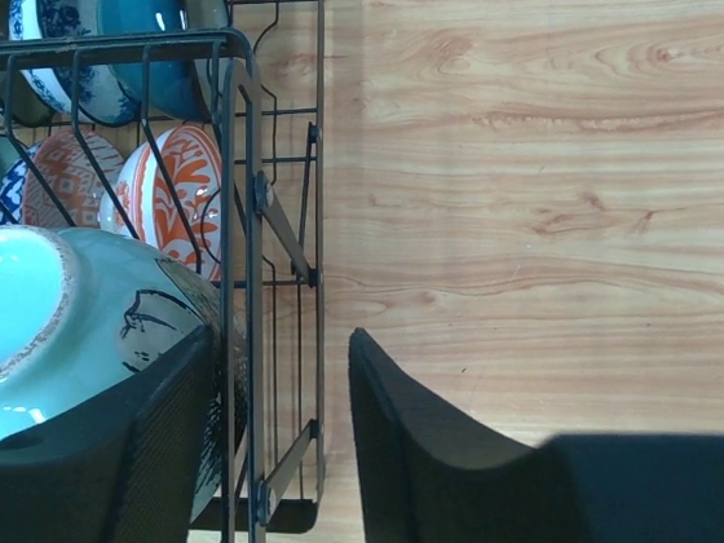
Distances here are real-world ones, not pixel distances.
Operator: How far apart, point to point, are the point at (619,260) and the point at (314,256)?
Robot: 22 cm.
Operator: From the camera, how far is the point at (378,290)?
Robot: 42 cm.
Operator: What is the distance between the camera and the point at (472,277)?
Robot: 42 cm.
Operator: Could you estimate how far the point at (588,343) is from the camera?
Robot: 41 cm.
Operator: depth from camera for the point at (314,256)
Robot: 42 cm.
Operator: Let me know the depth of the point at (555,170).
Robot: 43 cm.
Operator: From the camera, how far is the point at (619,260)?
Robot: 42 cm.
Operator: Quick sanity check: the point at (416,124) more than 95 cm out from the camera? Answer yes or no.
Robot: No.
